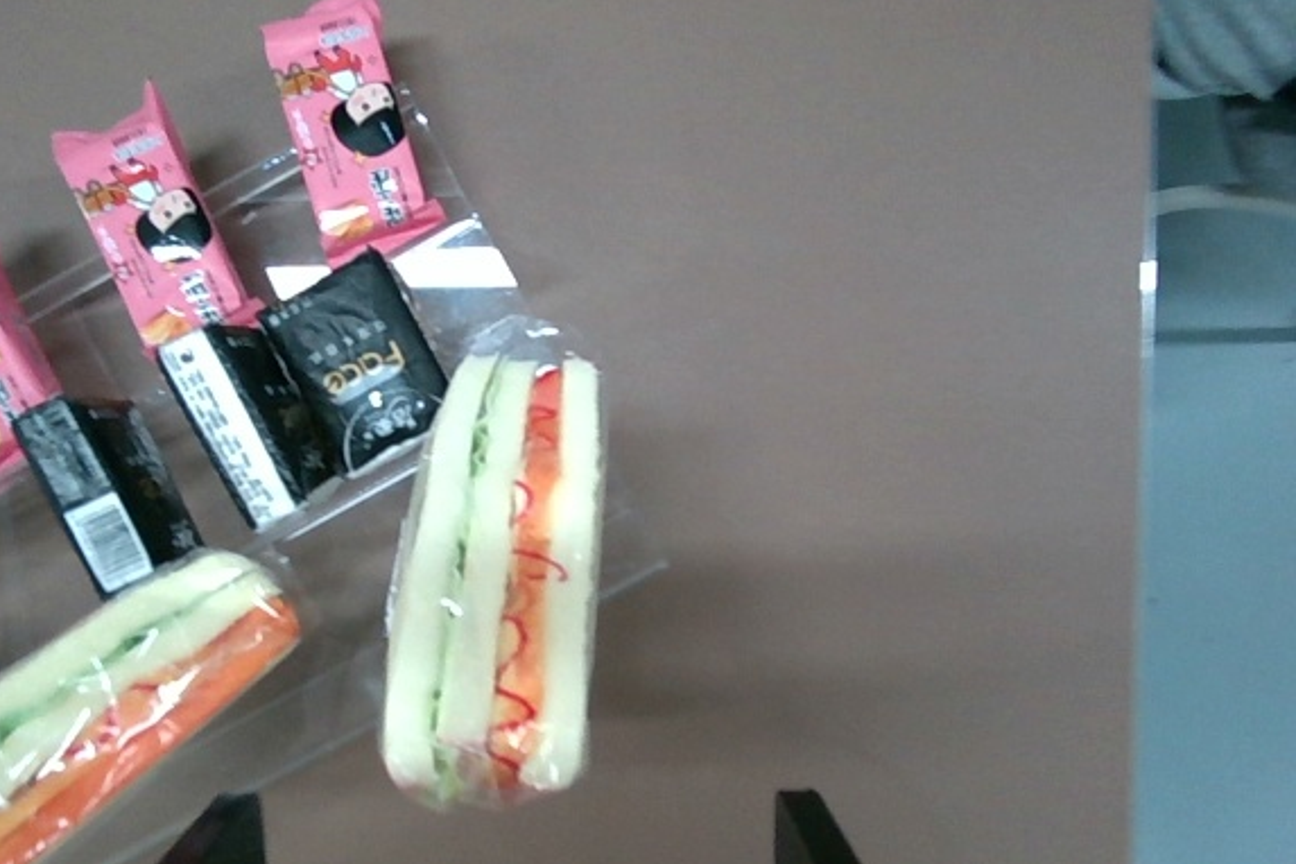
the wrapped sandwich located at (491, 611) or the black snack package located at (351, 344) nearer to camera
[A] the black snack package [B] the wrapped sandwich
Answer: B
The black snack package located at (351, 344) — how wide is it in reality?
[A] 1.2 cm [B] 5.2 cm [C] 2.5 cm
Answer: B
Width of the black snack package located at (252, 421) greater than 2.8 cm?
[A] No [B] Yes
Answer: B
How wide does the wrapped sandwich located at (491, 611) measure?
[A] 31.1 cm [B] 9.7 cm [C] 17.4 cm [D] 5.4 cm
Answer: D
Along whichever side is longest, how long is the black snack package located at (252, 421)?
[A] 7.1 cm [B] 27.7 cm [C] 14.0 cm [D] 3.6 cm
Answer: A
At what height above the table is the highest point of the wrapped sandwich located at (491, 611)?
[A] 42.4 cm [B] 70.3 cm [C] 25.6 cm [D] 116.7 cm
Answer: C
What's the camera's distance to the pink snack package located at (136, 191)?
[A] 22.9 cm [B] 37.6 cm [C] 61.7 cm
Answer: B
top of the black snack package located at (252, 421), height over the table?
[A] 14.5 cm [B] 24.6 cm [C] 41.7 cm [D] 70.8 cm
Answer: A
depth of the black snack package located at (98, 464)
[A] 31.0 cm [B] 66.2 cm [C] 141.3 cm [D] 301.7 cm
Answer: A
